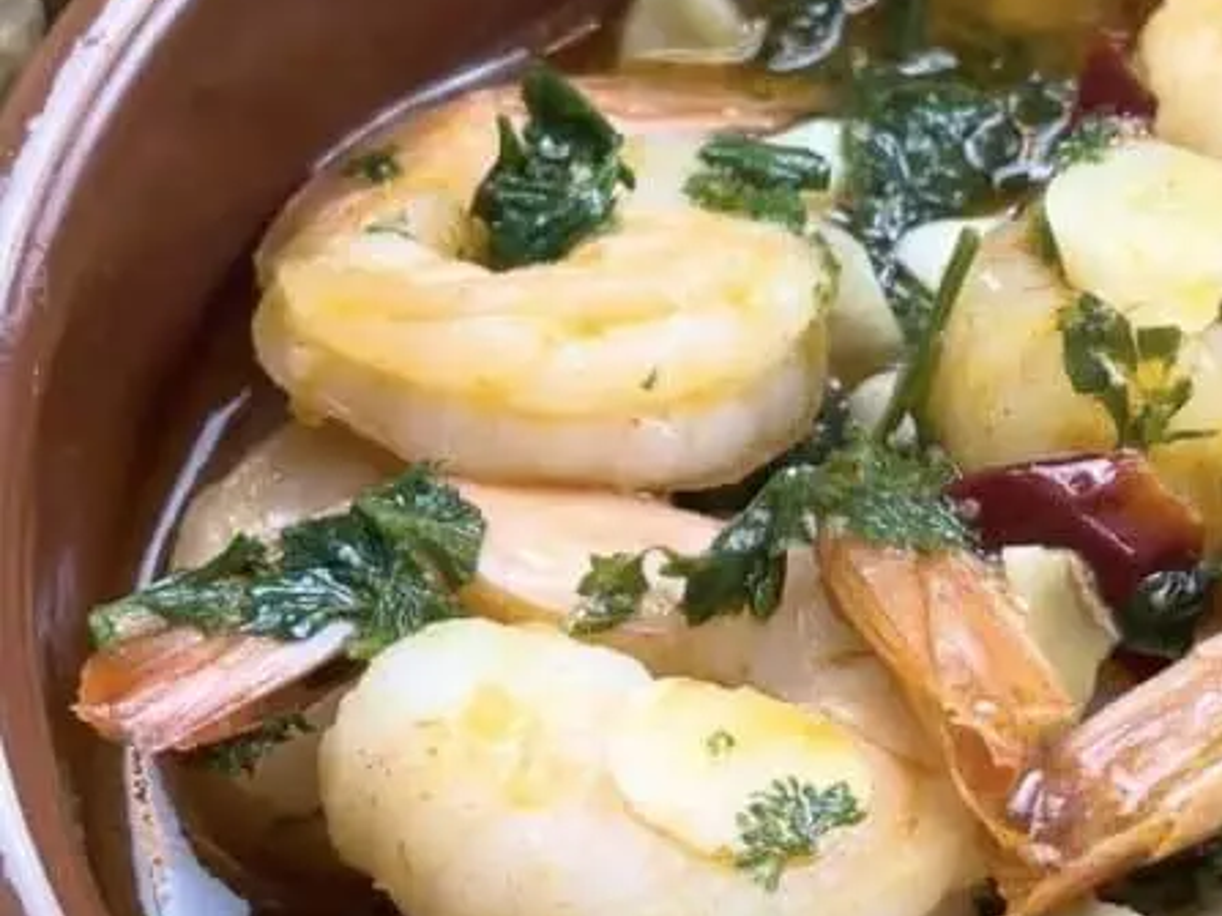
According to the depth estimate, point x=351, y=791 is 11.0 in from the camera.
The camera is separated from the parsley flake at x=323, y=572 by 11.6 in.
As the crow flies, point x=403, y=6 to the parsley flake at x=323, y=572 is 2.6 in.
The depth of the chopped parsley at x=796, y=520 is 11.4 in.
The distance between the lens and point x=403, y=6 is 13.6 in.
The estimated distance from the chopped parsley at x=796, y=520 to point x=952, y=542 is 0.4 in.
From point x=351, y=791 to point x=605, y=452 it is 1.2 in.
